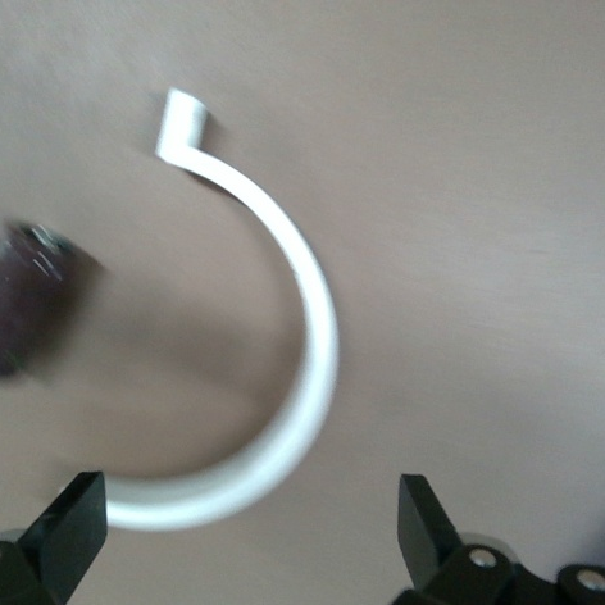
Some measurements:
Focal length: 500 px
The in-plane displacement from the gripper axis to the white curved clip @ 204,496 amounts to 0.025 m left and 0.026 m down.
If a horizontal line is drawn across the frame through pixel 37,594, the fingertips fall above it.
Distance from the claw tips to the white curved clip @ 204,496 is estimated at 0.067 m.
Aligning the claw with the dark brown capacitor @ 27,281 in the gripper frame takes 0.087 m left and 0.072 m up.
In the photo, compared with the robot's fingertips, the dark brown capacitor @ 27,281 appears higher.
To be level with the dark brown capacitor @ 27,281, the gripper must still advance 0.030 m.
